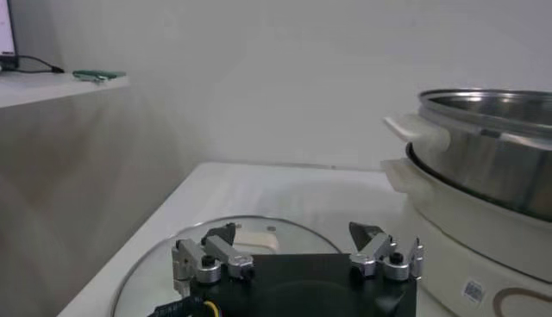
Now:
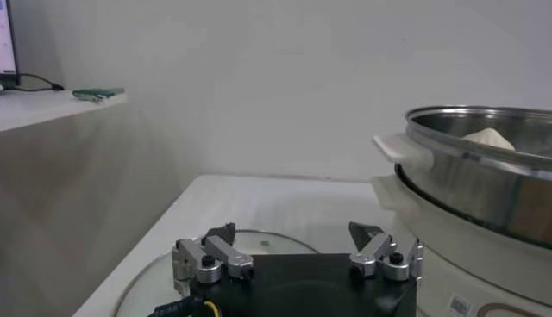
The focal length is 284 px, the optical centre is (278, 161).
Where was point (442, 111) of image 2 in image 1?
[456, 94]
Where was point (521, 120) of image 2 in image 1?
[539, 104]
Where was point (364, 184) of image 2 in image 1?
[370, 173]
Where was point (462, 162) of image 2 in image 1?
[481, 139]
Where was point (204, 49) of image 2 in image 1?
[208, 32]
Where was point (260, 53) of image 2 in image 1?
[265, 37]
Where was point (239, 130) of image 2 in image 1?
[243, 117]
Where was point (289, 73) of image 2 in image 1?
[295, 58]
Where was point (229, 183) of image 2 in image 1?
[233, 171]
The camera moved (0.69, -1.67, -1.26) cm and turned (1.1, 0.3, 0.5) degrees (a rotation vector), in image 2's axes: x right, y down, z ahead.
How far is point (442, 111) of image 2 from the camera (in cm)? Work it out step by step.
Match in image 1: (456, 94)
Lens distortion: small
Corrected for the turn = (456, 94) rotated by (-1.1, -0.3, -0.5) degrees = (453, 98)
Shift in y = 98 − 111 = -13 px
Pixels from centre = 98 − 161 = -63 px
Depth = (focal length × move down − pixels from centre × move ahead) / shift = (284 × (-1.67) − (-63) × (-1.26)) / (-13) = (-474.28 − 79.38) / (-13) = -553.66 / (-13) = 42.6 cm
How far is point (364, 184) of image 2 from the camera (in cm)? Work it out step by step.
Match in image 1: (370, 173)
Lens distortion: small
Corrected for the turn = (370, 173) rotated by (-1.1, -0.3, -0.5) degrees = (369, 178)
Shift in y = 178 − 184 = -6 px, too small to triangulate
Depth by eye ≈ 67.8 cm
